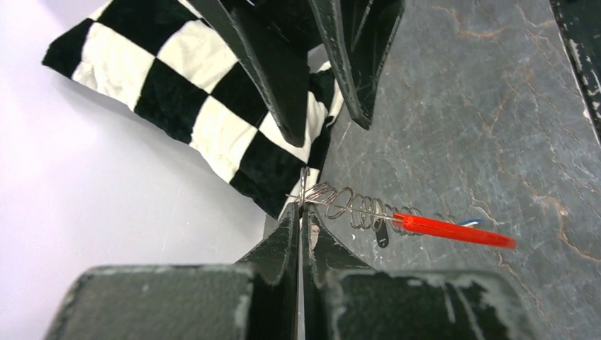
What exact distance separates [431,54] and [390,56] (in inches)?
4.21

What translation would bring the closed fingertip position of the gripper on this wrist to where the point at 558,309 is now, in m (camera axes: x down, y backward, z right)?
(0.114, -0.141, 0.244)

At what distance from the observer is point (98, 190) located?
26.26 inches

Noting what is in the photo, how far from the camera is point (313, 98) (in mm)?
708

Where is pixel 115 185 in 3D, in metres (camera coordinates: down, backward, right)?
(0.032, -0.690, -0.430)

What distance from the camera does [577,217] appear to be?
30.0cm

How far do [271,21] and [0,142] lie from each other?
0.701 m

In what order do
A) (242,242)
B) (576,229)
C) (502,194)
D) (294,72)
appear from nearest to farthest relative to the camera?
(294,72)
(576,229)
(502,194)
(242,242)

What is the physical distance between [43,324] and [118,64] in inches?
20.84

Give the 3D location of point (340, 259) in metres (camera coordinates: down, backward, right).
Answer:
(0.024, -0.083, 0.010)

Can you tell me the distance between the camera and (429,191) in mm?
450

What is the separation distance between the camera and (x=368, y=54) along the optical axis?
16.6cm

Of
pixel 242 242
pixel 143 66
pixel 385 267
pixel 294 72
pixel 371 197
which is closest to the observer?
pixel 294 72

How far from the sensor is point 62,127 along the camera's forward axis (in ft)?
2.163

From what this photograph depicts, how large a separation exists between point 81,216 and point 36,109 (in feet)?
0.808

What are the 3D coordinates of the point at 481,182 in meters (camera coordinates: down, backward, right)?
(0.015, -0.390, 0.225)

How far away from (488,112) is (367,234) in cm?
25.9

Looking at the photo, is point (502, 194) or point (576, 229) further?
point (502, 194)

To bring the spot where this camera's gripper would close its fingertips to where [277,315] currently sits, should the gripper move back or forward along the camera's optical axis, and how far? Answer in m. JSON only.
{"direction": "back", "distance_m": 0.097}

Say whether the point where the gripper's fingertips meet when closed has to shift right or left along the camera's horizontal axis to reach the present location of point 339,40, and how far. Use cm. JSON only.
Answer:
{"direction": "right", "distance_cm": 1.8}

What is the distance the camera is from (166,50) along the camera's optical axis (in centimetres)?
66.2

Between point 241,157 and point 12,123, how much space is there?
1.501 ft

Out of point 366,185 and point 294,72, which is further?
point 366,185

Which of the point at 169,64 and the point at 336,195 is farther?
the point at 169,64

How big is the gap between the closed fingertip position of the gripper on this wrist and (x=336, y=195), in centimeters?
44.4

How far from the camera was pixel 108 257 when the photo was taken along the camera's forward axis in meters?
0.645

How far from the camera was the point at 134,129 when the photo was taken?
0.746m
